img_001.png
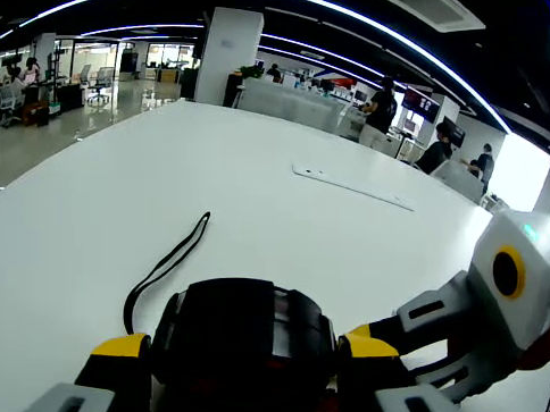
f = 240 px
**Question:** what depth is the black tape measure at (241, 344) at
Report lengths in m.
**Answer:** 0.07 meters

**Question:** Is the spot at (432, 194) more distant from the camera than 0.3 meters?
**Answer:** yes

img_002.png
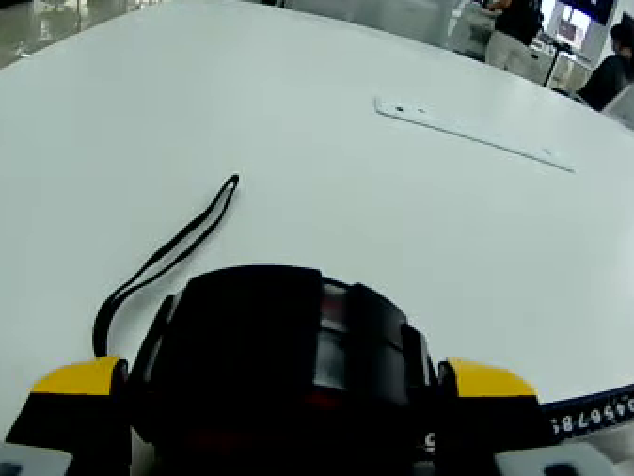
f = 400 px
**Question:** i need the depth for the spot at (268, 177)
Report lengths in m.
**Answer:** 0.28 meters

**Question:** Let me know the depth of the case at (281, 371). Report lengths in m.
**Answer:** 0.08 meters

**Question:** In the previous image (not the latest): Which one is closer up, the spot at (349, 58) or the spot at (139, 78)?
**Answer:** the spot at (139, 78)

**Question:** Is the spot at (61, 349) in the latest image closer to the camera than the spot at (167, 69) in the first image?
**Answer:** yes

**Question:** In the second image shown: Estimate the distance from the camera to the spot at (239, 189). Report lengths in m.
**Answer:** 0.26 meters

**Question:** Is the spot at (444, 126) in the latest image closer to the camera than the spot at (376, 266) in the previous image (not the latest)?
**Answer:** no

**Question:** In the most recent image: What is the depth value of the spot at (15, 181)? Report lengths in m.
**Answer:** 0.21 meters

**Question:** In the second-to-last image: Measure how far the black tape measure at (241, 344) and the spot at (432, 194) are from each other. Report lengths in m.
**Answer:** 0.87 meters

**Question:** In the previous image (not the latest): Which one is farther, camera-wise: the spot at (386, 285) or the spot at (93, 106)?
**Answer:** the spot at (93, 106)

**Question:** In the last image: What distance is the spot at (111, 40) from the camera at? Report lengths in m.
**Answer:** 0.45 meters

